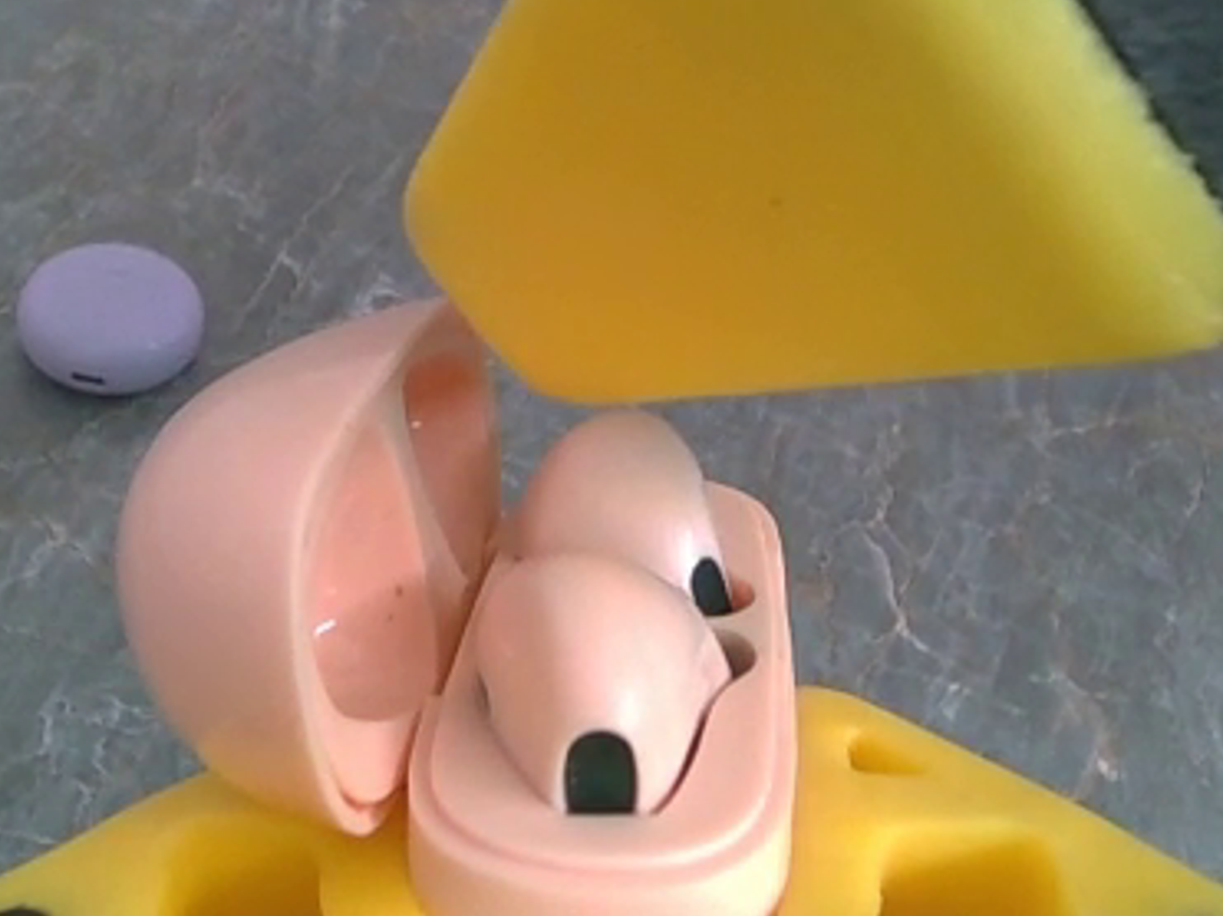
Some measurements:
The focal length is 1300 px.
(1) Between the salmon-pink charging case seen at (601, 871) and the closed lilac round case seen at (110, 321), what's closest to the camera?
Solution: Should be the salmon-pink charging case.
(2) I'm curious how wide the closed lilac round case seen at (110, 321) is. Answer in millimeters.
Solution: 49 mm
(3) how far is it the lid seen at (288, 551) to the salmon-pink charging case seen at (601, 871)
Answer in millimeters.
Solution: They're about 20 mm apart.
